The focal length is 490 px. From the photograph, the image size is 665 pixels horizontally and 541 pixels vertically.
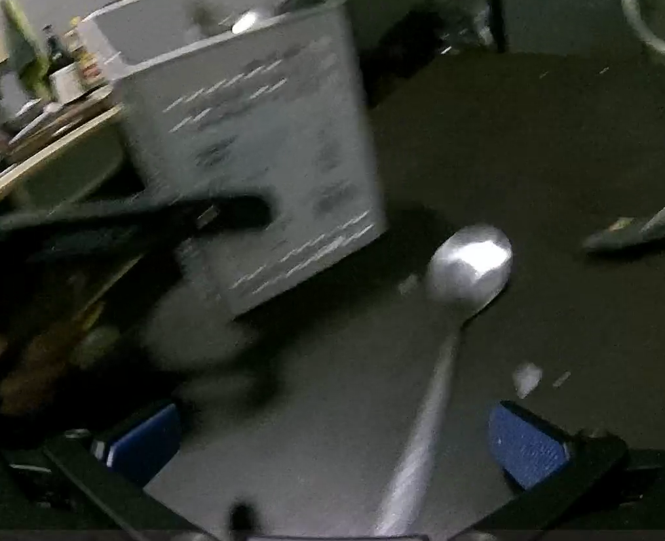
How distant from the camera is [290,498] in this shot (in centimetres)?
16.4

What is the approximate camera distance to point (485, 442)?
0.547 ft

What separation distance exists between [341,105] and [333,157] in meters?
0.028

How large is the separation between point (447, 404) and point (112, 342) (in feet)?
0.644

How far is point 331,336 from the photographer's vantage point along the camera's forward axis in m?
0.234

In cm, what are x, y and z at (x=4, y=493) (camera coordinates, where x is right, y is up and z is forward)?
(-5.5, -3.6, 6.1)

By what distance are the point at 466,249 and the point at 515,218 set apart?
0.057 metres

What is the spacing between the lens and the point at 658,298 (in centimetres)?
20.3

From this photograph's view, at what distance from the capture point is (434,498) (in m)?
0.153

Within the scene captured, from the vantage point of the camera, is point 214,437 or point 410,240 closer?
point 214,437

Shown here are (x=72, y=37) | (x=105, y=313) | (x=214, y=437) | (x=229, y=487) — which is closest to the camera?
(x=229, y=487)

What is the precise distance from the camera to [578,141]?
1.165 feet

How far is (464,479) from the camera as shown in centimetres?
15.6

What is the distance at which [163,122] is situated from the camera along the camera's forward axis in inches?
7.84

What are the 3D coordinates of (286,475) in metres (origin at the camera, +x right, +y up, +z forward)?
(-0.018, -0.078, 0.174)

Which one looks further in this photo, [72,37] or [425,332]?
[72,37]

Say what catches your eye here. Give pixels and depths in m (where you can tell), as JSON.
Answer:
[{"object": "grey perforated basket", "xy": [255, 146], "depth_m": 0.228}, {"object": "metal spoon", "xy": [463, 285], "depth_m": 0.239}, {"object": "dark table", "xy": [623, 423]}]

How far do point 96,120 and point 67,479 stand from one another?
967 mm
